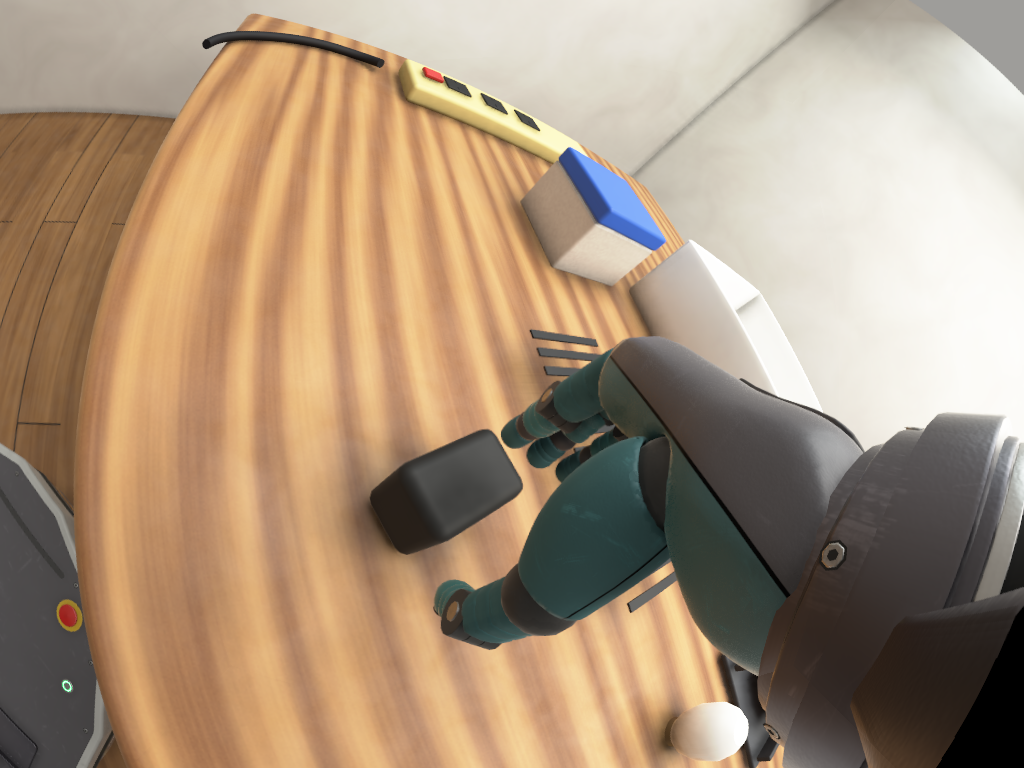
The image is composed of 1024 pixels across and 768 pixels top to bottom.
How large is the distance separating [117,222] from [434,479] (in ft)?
4.448

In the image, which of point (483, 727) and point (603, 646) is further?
point (603, 646)

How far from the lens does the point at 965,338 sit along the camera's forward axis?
3.044 feet

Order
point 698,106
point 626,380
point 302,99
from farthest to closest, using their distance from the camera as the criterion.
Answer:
point 698,106
point 302,99
point 626,380

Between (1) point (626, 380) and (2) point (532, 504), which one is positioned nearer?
(1) point (626, 380)

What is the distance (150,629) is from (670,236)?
1196mm

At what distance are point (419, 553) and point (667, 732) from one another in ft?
0.920

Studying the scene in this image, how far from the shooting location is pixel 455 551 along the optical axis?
250mm

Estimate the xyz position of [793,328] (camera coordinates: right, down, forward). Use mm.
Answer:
(1253, -247, 1550)

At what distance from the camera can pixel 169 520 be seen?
15.4 cm

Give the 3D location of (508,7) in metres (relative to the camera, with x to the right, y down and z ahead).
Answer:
(-0.013, -1.442, 1.134)

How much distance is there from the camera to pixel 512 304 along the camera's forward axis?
416mm

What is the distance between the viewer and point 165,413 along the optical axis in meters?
0.176

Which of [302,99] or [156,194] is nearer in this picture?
[156,194]

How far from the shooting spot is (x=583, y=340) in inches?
15.58

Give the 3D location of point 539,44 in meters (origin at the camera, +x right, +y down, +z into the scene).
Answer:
(0.114, -1.406, 1.322)

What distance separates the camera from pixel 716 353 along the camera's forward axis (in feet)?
1.665

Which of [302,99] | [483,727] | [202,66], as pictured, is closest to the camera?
[483,727]

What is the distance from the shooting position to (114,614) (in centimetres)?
11.1

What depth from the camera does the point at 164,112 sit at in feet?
3.174

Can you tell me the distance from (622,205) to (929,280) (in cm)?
167.8

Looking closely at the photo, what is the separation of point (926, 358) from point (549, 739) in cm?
188.2

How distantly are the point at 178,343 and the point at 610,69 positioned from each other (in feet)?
6.681
